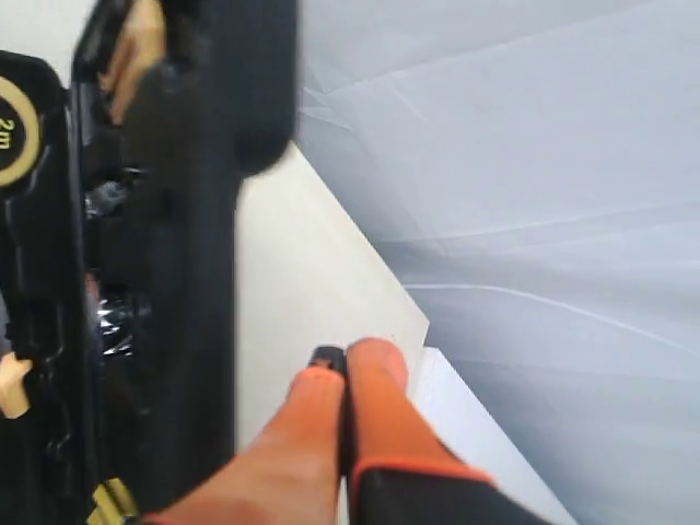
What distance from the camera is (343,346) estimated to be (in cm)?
53.3

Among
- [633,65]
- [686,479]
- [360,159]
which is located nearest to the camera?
[633,65]

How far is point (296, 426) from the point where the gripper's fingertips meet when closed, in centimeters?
4.0

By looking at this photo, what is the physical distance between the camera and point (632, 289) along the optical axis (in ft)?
1.853

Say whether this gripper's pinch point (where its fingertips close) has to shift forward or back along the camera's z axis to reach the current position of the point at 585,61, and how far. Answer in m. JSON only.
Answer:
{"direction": "forward", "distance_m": 0.290}

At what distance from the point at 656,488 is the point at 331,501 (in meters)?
1.022

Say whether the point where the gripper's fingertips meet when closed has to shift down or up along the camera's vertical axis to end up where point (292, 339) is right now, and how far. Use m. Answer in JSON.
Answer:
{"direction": "down", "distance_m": 0.055}

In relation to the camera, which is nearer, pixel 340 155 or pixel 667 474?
pixel 340 155

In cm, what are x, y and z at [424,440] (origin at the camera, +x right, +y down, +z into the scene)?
(1.1, 2.9, 7.9)

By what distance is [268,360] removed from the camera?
447mm

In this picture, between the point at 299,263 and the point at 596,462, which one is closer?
the point at 299,263

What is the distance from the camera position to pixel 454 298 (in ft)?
2.284

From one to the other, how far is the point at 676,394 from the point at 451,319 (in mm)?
282

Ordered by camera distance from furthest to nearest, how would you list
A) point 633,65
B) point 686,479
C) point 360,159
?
point 686,479 > point 360,159 > point 633,65

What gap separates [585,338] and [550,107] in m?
0.327

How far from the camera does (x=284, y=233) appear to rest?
0.470 m

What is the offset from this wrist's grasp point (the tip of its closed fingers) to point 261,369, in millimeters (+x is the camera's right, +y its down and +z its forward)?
(-70, 73, 321)

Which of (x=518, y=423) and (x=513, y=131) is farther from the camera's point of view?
(x=518, y=423)

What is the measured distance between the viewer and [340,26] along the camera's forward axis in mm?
473

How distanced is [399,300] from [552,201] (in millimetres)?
200

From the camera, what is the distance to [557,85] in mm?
434

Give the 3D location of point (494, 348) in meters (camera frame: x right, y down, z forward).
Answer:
(0.201, 0.149, 0.744)

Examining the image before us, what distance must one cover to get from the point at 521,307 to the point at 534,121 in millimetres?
271

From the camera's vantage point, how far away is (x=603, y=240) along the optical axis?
0.533m

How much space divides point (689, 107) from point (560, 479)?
2.604 feet

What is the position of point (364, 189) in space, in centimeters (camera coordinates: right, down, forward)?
(1.9, -5.8, 61.7)

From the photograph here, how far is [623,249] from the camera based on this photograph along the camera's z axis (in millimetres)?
531
